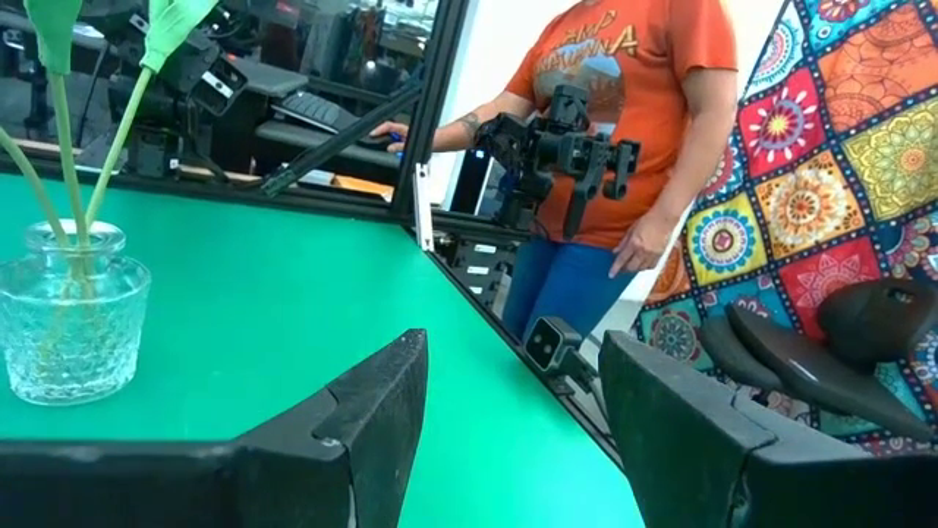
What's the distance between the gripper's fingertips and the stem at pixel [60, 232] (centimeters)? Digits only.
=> 27.9
